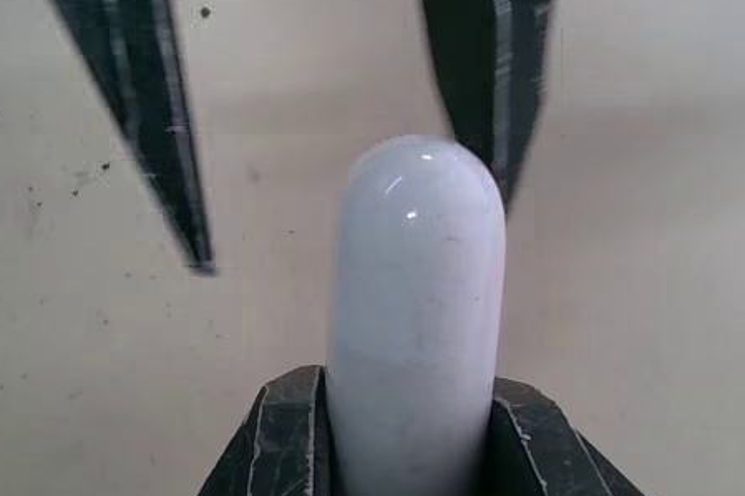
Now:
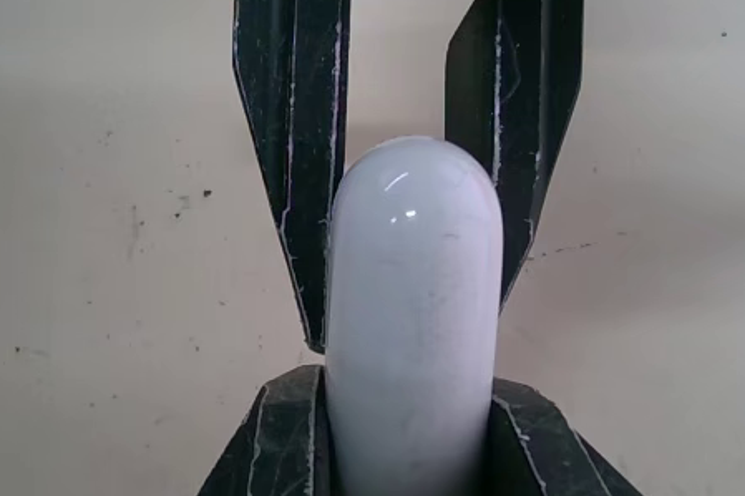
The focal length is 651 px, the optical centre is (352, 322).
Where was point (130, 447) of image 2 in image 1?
[45, 427]
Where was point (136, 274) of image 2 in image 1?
[38, 255]
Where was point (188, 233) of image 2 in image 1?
[88, 209]
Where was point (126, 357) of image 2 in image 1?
[34, 339]
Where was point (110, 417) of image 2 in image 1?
[22, 400]
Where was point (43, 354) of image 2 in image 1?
out of view
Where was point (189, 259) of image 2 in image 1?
[92, 235]
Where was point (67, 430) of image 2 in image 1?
out of view
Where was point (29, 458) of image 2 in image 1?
out of view
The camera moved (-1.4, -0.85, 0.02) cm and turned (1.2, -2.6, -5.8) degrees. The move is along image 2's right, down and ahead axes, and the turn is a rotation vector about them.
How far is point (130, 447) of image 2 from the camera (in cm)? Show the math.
Same point in image 1: (45, 427)
Lens distortion: small
Without the rotation = (45, 427) rotated by (-1.2, 2.6, 5.8) degrees = (70, 409)
Parallax in x = 70 − 130 = -60 px
Pixels from centre = 70 − 352 = -282 px
Depth = (focal length × move right − pixels from centre × move ahead) / parallax = (651 × (-1.4) − (-282) × 0.02) / (-60) = (-911.4 − (-5.64)) / (-60) = -905.76 / (-60) = 15.1 cm
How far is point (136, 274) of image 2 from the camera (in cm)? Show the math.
Same point in image 1: (38, 255)
Lens distortion: small
Without the rotation = (38, 255) rotated by (-1.2, 2.6, 5.8) degrees = (82, 241)
Parallax in x = 82 − 136 = -54 px
Pixels from centre = 82 − 352 = -270 px
Depth = (focal length × move right − pixels from centre × move ahead) / parallax = (651 × (-1.4) − (-270) × 0.02) / (-54) = (-911.4 − (-5.4)) / (-54) = -906 / (-54) = 16.8 cm
